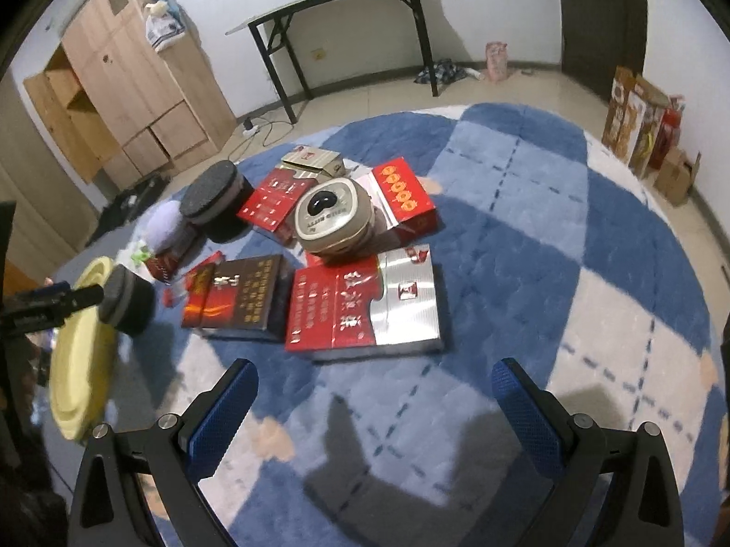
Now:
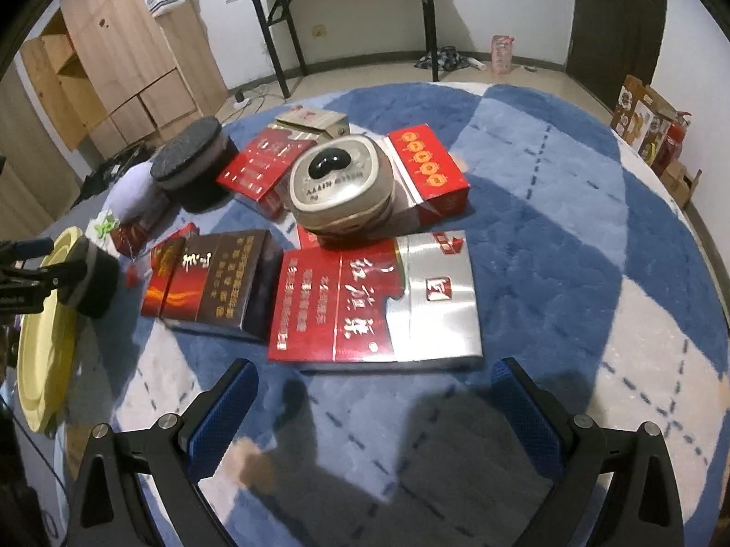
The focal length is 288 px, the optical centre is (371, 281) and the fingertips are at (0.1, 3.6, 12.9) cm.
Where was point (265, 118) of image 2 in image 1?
[273, 158]
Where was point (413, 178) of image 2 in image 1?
[391, 205]
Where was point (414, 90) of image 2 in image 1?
[400, 120]
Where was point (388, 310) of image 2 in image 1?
[371, 308]
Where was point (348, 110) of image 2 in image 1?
[343, 145]
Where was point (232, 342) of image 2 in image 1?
[257, 343]
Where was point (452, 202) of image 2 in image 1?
[424, 221]
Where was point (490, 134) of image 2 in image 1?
[464, 155]
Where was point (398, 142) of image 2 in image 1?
[379, 176]
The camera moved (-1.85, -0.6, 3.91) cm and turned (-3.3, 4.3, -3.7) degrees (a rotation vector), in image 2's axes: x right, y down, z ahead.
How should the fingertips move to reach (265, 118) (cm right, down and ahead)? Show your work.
Match in image 1: (273, 158)
Lens distortion: too large to triangulate
Estimated depth ≈ 24.2 cm
Right of the camera ≈ -10.7 cm
Down from the camera ≈ -16.5 cm
From the fingertips = (right, down, depth) − fingertips = (-10.7, -16.5, 24.2) − (0.1, 3.6, 12.9) = (-10.8, -20.1, 11.3) cm
Between the fingers? no
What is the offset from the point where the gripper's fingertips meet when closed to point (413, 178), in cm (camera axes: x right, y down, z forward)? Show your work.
Match in image 1: (391, 205)
Lens distortion: small
Corrected for the turn = (391, 205) rotated by (3.3, -4.3, 3.7) degrees = (375, 188)
Disparity in x = 375 − 413 = -38 px
Pixels from centre = 375 − 371 = 4 px
Depth = (focal length × move right − pixels from centre × move ahead) / disparity = (288 × (-1.85) − 4 × 3.91) / (-38) = (-532.8 − 15.64) / (-38) = -548.44 / (-38) = 14.4 cm
Right of the camera ≈ 2.2 cm
Down from the camera ≈ -5.5 cm
From the fingertips = (right, down, depth) − fingertips = (2.2, -5.5, 14.4) − (0.1, 3.6, 12.9) = (2.1, -9.1, 1.5) cm
Between the fingers? no
